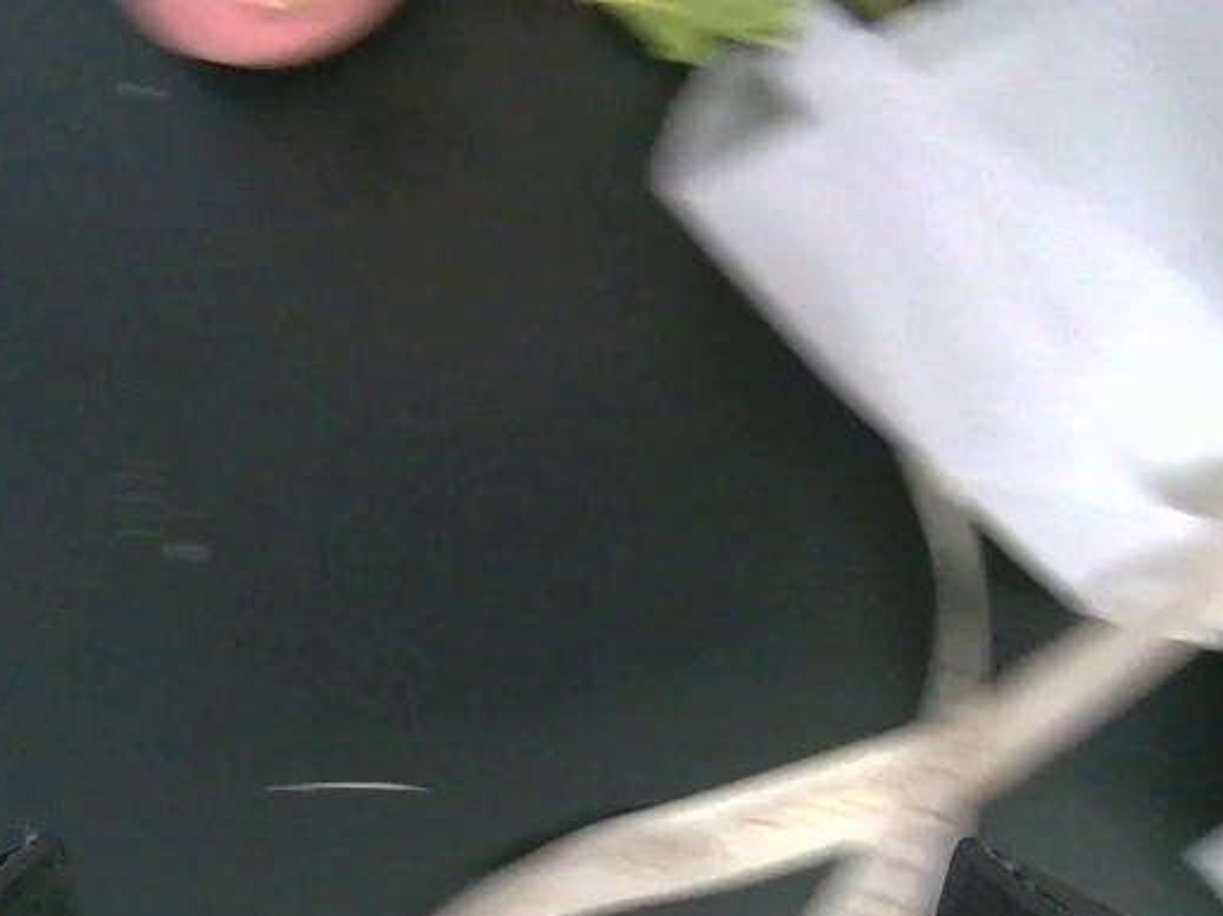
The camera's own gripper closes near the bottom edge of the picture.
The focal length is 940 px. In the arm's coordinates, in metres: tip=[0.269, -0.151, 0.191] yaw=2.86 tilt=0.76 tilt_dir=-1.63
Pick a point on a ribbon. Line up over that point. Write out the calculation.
Ribbon: at (741, 822)
Where the gripper would land: (644, 875)
Gap right in the picture ~ 0.027 m
Gap up in the picture ~ 0.014 m
Picture right, in the arm's axes = (cos(yaw), sin(yaw)) = (cos(2.86), sin(2.86)) = (-0.961, 0.278)
Picture up, in the arm's axes = (-sin(yaw), cos(yaw)) = (-0.278, -0.961)
Move = gap right * picture right + gap up * picture up = 0.027 * (-0.961, 0.278) + 0.014 * (-0.278, -0.961) = (-0.030, -0.006) m
Target = tip + move = (0.269, -0.151) + (-0.030, -0.006) = (0.239, -0.157) m
Length of the move = sqrt((-0.030)**2 + (-0.006)**2) = 0.031 m
Lined up before the move (within 0.02 m)? 0.031 >= 0.02, so no
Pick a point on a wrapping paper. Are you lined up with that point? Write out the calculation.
Wrapping paper: at (1026, 312)
Where the gripper would land: (644, 875)
Gap right in the picture ~ 0.103 m
Gap up in the picture ~ 0.134 m
Picture right, in the arm's axes = (cos(yaw), sin(yaw)) = (cos(2.86), sin(2.86)) = (-0.961, 0.278)
Picture up, in the arm's axes = (-sin(yaw), cos(yaw)) = (-0.278, -0.961)
Move = gap right * picture right + gap up * picture up = 0.103 * (-0.961, 0.278) + 0.134 * (-0.278, -0.961) = (-0.136, -0.100) m
Target = tip + move = (0.269, -0.151) + (-0.136, -0.100) = (0.133, -0.251) m
Length of the move = sqrt((-0.136)**2 + (-0.100)**2) = 0.169 m
Lined up (within 0.02 m)? 0.169 >= 0.02, so no
